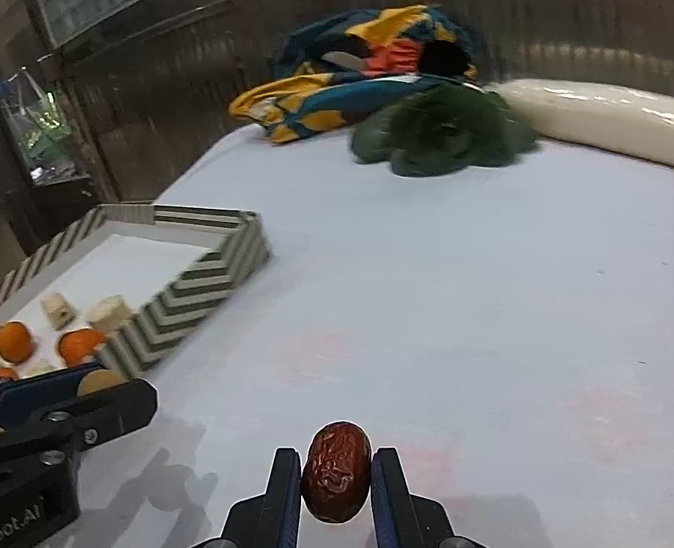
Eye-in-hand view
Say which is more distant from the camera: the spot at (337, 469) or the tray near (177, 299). The tray near (177, 299)
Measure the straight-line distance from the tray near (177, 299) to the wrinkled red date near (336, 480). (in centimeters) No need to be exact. 18 centimeters
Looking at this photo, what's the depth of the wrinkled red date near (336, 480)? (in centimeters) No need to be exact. 11 centimeters
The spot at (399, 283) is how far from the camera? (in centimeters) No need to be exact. 27 centimeters
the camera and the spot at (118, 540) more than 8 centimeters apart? Yes
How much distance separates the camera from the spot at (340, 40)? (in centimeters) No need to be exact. 59 centimeters
